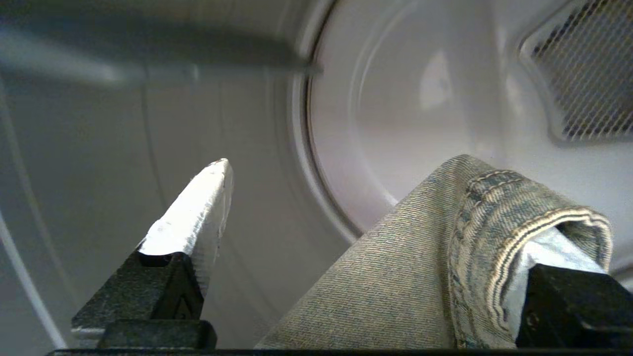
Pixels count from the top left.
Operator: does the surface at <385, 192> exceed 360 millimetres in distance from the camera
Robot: Yes.
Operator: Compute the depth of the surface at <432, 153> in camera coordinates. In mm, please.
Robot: 571 millimetres.
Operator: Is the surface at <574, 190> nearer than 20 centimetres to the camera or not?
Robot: No.
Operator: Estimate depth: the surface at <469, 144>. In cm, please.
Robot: 52.0 centimetres.
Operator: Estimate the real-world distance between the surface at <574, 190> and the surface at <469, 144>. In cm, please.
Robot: 16.5 centimetres.
